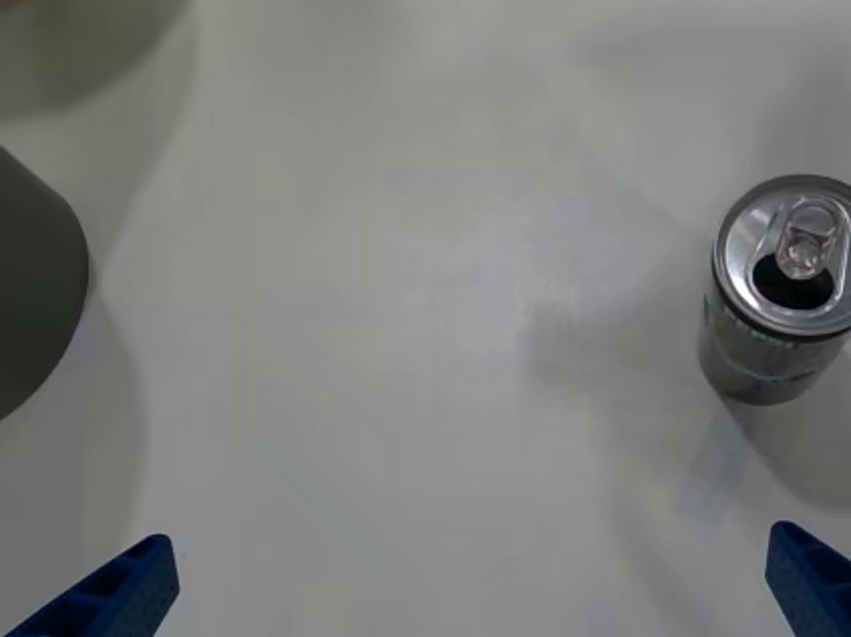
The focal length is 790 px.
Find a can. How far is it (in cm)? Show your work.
Position in the image: (785, 278)
Edge pixels: (718, 233), (847, 339)
Apparent size = sqrt((847 - 718)^2 + (339 - 233)^2) = 167 px
Actual size ≈ 5.0 cm
Distance from the camera = focal length * actual size / apparent size = 790 * 5.0 / 167 = 23.7 cm
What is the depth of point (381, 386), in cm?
36.3
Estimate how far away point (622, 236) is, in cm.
36.1
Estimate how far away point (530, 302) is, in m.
0.36
